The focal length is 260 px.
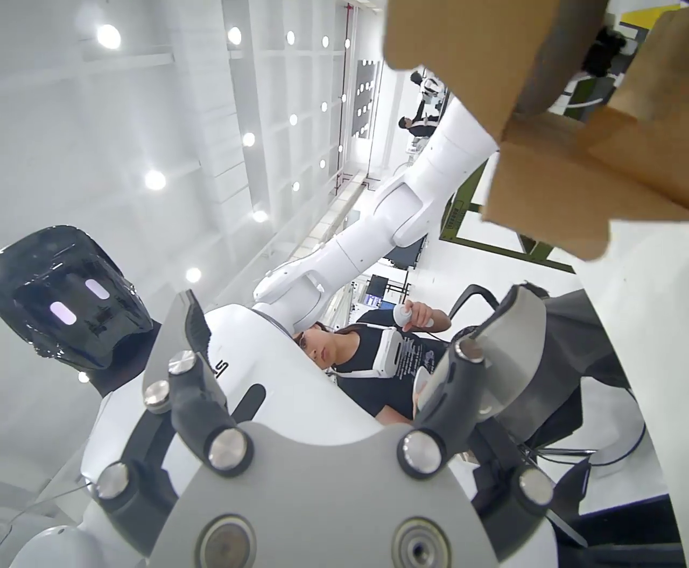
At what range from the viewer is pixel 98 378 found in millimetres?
366

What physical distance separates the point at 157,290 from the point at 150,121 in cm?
251.2

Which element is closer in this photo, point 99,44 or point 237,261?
point 99,44

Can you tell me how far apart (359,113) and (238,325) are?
743.1 centimetres

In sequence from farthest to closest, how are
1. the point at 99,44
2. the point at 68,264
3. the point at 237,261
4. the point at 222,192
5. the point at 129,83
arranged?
the point at 237,261
the point at 222,192
the point at 129,83
the point at 99,44
the point at 68,264

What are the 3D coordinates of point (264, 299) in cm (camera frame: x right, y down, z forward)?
(-12.9, 4.6, 49.1)

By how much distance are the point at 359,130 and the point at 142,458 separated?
7.652m

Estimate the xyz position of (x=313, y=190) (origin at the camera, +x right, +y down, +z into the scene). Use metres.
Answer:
(-0.494, -2.152, 6.550)

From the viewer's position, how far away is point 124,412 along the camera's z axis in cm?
28.6

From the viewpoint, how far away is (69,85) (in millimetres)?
2553

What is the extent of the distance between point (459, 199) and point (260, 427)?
0.879m

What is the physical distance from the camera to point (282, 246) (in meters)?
5.998

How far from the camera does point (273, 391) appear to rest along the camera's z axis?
31.9cm

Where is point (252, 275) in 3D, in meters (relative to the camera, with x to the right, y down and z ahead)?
(-1.682, 0.010, 5.433)

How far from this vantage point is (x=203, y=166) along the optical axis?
4179 millimetres

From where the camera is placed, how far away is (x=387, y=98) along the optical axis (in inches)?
224.52

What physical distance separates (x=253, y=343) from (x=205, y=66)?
494.7 centimetres

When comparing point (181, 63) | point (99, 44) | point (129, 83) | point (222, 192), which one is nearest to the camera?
point (99, 44)

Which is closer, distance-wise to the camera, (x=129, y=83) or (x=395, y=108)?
(x=129, y=83)

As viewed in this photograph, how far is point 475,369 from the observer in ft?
0.230

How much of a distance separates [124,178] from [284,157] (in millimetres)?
2936

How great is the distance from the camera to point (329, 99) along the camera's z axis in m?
5.939

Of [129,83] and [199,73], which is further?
[199,73]
